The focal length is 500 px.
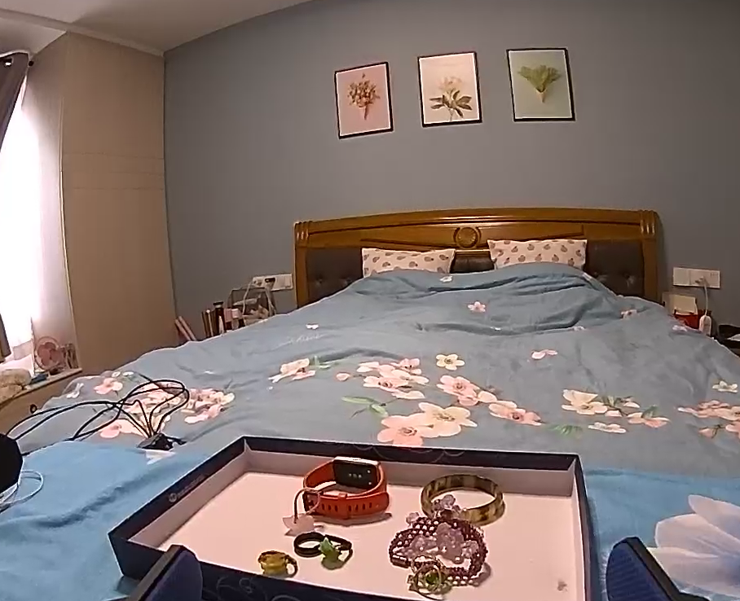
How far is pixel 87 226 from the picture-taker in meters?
2.410

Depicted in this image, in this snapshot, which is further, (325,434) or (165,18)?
(165,18)

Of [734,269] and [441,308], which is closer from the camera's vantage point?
[441,308]

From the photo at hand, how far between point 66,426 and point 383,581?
0.894 meters

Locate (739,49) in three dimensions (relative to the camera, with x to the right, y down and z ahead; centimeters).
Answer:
(180.8, -144.5, 182.4)

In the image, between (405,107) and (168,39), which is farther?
(168,39)

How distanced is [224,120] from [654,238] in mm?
2422

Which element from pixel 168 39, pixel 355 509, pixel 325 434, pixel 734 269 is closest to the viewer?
pixel 355 509

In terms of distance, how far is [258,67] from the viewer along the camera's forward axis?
2703 mm

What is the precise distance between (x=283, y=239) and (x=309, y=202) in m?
0.254

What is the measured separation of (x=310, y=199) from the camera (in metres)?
2.687

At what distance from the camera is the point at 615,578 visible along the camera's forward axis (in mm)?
90

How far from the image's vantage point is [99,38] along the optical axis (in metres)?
2.374

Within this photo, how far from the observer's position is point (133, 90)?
2.674m

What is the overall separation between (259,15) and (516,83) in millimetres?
1570

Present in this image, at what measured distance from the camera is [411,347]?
1.093 meters

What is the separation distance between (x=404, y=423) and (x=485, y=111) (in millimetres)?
2068

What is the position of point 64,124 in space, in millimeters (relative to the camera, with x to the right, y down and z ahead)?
(-1614, -1036, 2218)

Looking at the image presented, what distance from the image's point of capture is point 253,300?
280.1 cm

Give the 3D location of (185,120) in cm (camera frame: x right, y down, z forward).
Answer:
(-115.9, -118.9, 290.6)

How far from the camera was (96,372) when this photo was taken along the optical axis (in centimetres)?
242.9

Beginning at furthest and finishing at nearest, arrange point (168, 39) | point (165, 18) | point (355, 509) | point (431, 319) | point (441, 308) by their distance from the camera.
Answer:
1. point (168, 39)
2. point (165, 18)
3. point (441, 308)
4. point (431, 319)
5. point (355, 509)

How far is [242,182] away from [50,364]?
4.811 ft
